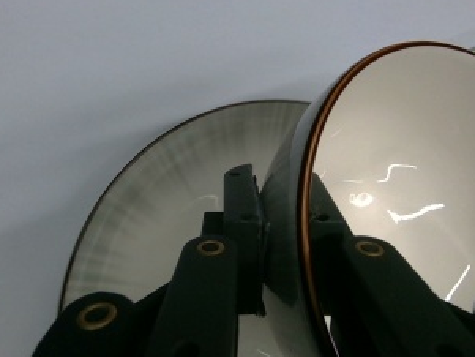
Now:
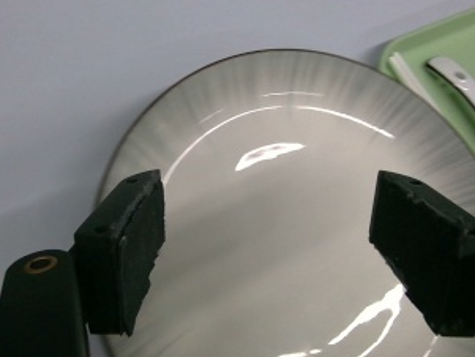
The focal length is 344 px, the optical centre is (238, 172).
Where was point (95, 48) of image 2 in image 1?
[79, 85]
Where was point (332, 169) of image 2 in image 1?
hidden
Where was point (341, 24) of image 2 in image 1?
[337, 63]
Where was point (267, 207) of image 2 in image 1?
hidden
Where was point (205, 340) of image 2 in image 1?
out of view
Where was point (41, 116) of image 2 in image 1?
[18, 159]
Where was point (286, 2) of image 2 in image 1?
[281, 38]
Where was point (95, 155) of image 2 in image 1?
[73, 204]
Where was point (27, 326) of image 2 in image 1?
on the gripper
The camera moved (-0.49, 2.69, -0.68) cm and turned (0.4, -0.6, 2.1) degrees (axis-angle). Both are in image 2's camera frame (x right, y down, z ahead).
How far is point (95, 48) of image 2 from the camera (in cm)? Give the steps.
Same point in image 1: (79, 85)
Lens distortion: small
Corrected for the turn = (79, 85) rotated by (-0.4, 0.6, -2.1) degrees = (81, 94)
Disparity in y = 94 − 48 = 46 px
Pixels from centre = 94 − 172 = -78 px
Depth = (focal length × move down − pixels from centre × move ahead) ÷ disparity = (344 × 2.69 − (-78) × (-0.68)) ÷ 46 = (925.36 − 53.04) ÷ 46 = 872.32 ÷ 46 = 19.0 cm
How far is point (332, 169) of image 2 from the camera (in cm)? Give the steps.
Same point in image 1: hidden, so can't triangulate
Depth ≈ 17.8 cm
